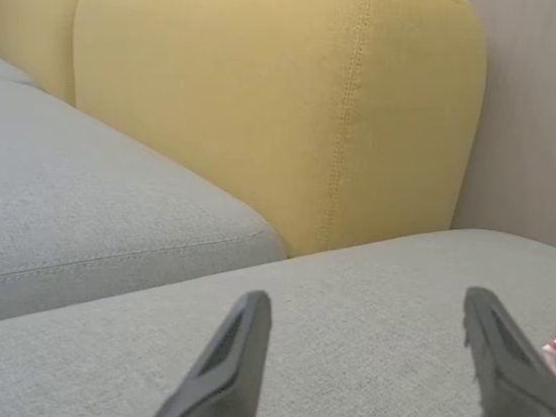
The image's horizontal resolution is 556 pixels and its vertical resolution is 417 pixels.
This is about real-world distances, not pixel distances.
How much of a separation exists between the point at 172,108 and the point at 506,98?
1.782ft

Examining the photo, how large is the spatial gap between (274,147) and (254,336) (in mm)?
575

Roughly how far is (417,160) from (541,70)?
0.214 meters

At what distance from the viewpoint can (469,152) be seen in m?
0.705

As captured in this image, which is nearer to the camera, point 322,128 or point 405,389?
point 405,389

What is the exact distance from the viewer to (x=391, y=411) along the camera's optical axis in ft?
0.812

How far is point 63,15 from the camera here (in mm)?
1344

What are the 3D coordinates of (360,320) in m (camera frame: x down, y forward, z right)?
(0.078, 0.335, 0.057)

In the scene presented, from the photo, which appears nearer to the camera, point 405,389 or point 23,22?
point 405,389

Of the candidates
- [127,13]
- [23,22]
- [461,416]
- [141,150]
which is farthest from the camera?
[23,22]

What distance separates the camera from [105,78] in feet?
3.705

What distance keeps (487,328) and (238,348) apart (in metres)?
0.043

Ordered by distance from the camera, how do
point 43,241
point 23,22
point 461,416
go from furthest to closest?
point 23,22
point 43,241
point 461,416

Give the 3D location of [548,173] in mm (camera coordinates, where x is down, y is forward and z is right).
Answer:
(-50, 633, 372)

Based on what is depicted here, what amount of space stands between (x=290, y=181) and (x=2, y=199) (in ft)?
1.006

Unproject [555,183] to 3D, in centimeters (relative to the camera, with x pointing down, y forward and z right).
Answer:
(-3.6, 62.7, 37.9)

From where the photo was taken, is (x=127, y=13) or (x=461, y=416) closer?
(x=461, y=416)

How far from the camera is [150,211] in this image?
1.864ft

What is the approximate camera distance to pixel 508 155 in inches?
26.71

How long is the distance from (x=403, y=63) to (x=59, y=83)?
110.0cm

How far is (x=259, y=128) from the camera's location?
680 mm

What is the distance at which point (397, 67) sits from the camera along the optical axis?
0.579m

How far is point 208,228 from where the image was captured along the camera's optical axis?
582 mm
